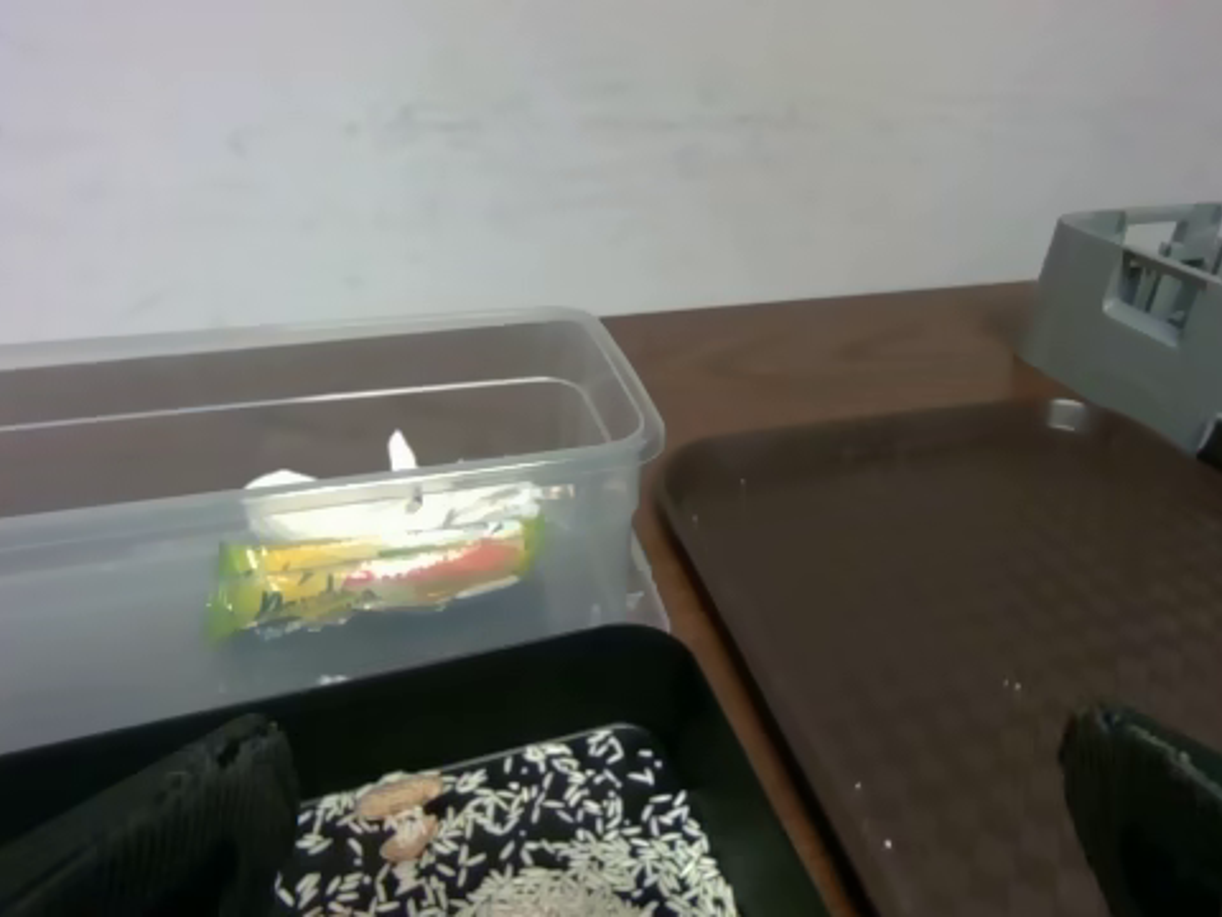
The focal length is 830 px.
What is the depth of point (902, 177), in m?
0.647
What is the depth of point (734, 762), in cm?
24.8
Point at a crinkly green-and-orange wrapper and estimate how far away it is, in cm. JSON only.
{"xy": [301, 584], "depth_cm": 25.9}
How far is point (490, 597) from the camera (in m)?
0.285
